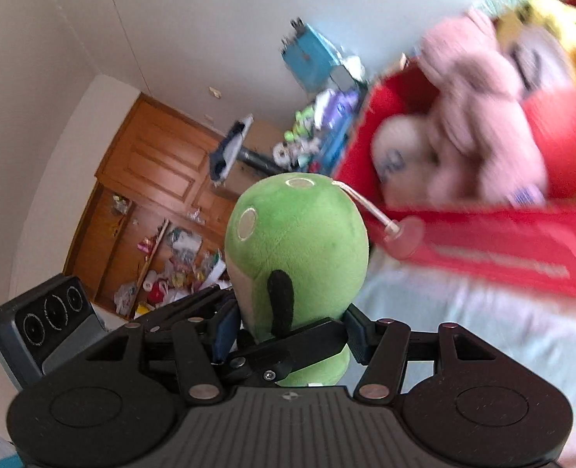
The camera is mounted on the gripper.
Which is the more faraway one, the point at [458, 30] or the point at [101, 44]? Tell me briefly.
The point at [101, 44] is deeper.
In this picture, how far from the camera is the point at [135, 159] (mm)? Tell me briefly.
It's about 2288 millimetres away.
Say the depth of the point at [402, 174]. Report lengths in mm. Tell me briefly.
The point at [402, 174] sits about 246 millimetres away.
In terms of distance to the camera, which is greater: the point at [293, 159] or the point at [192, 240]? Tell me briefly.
The point at [192, 240] is the more distant one.
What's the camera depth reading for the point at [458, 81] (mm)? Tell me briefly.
About 137 millimetres.
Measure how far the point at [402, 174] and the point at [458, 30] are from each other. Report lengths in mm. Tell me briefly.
They're about 144 millimetres apart.
